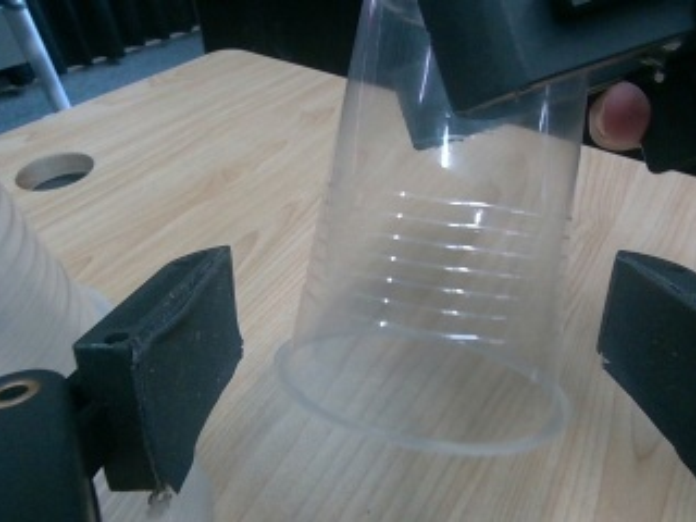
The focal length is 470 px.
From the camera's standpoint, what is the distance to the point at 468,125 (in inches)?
3.26

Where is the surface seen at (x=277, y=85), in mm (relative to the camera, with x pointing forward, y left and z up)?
(450, 66, 165)

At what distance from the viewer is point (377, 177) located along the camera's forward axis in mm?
90

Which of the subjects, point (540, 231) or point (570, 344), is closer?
point (540, 231)

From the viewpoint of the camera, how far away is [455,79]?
3.12 inches

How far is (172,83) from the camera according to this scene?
457 mm

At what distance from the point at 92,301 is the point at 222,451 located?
0.364ft

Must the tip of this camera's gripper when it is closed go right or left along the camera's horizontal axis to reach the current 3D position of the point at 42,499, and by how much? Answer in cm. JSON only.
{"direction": "left", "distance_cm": 4.7}

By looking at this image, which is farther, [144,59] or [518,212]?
[144,59]

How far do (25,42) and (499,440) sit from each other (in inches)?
67.74

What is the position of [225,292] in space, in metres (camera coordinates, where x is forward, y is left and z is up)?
(0.096, 0.024, -0.006)

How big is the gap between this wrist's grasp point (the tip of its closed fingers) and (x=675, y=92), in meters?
0.093

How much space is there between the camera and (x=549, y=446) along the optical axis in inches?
7.26

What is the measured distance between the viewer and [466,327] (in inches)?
3.38

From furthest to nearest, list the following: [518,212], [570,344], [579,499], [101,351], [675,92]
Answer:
1. [570,344]
2. [579,499]
3. [675,92]
4. [518,212]
5. [101,351]

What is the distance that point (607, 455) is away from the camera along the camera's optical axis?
0.592 feet

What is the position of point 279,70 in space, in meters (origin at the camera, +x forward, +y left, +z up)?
(0.477, 0.068, 0.191)

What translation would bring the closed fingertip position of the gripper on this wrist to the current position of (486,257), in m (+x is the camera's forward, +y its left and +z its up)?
(-0.028, -0.009, 0.008)

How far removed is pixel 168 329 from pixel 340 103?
37.8cm

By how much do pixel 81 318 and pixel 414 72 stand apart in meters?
0.082

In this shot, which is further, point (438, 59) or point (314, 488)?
point (314, 488)

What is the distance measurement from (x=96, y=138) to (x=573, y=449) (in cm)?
38.8

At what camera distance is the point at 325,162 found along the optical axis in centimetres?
34.8

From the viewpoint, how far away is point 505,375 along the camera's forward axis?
0.210 m

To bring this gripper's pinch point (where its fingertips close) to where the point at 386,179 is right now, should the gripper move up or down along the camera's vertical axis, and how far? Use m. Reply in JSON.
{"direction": "up", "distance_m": 0.023}

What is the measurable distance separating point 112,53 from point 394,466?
7.775ft

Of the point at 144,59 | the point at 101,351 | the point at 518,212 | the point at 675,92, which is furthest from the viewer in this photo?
the point at 144,59
